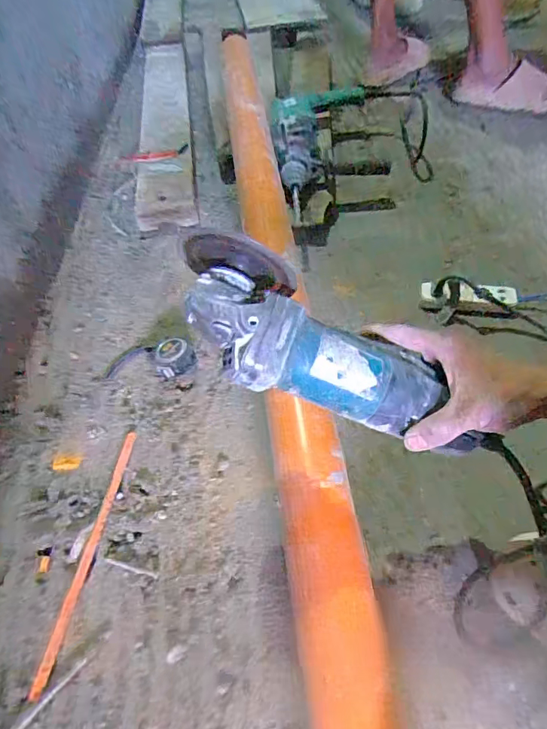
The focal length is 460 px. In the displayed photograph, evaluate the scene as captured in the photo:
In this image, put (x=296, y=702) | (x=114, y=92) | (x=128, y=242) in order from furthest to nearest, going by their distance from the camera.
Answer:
(x=114, y=92)
(x=128, y=242)
(x=296, y=702)

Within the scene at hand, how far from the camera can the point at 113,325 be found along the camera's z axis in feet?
2.620

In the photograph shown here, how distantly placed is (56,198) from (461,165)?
84.9 cm

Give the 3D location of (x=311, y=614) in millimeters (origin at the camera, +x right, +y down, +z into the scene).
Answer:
(35, 232, 427)

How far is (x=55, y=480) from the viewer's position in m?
0.625

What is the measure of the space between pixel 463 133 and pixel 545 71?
0.313m

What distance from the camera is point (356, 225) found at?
2.978 ft

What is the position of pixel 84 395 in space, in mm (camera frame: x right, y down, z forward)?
(-292, 48, 714)

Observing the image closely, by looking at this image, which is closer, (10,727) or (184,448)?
(10,727)

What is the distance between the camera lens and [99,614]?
51.3cm

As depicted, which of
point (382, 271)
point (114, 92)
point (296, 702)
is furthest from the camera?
point (114, 92)

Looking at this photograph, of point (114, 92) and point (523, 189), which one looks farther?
point (114, 92)

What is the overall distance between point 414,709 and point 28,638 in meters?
0.416

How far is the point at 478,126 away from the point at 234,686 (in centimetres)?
115.2

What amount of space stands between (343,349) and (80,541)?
43.9 centimetres

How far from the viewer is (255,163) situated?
991mm

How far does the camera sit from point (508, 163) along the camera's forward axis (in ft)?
3.249

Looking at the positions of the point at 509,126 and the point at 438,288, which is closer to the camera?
the point at 438,288

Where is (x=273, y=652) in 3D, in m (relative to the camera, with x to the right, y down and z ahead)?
(0.000, 0.301, 0.482)

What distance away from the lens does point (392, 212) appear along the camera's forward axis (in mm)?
941

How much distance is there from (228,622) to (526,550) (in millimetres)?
329

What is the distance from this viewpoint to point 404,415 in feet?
1.201

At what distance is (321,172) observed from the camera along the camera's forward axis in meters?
0.894
